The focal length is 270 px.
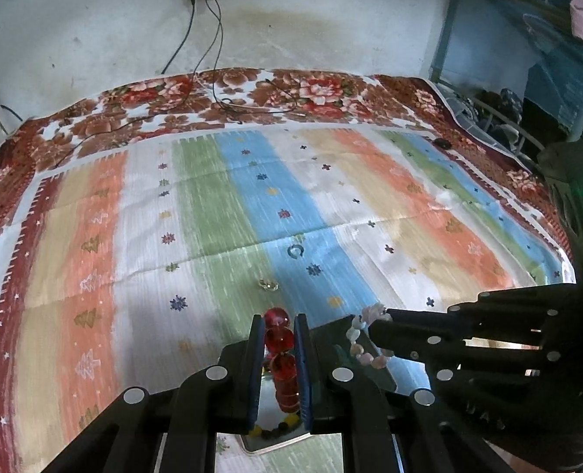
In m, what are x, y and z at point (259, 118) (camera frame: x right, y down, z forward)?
(-0.093, -0.357, 0.743)

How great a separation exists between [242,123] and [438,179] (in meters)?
0.56

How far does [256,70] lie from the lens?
887 millimetres

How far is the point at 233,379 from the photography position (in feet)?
0.24

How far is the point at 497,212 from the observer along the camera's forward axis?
0.59m

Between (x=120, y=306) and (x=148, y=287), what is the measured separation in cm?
4.7

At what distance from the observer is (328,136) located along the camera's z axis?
700 mm

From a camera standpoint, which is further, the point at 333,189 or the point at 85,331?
the point at 333,189

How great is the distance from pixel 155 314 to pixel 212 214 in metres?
0.19

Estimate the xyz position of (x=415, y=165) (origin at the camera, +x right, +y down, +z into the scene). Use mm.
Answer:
(340, -200, 663)

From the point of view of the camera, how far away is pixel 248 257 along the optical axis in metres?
0.37

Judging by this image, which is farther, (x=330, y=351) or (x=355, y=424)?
(x=330, y=351)

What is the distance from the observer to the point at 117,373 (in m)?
0.22

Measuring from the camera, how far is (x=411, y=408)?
0.193 ft

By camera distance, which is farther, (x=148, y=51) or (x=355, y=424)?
(x=148, y=51)

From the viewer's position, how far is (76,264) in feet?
1.03

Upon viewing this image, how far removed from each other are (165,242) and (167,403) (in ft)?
1.14

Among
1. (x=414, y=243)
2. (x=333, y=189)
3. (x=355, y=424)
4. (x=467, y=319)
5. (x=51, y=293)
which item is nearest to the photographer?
(x=355, y=424)

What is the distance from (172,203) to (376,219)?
0.36 m

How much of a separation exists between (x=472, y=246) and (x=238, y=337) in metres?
0.46

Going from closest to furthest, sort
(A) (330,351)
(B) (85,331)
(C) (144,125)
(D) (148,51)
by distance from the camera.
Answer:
(A) (330,351)
(B) (85,331)
(C) (144,125)
(D) (148,51)

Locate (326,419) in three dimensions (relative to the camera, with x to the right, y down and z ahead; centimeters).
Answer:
(1.0, 5.0, 6.1)

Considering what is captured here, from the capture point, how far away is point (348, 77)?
96.3 cm
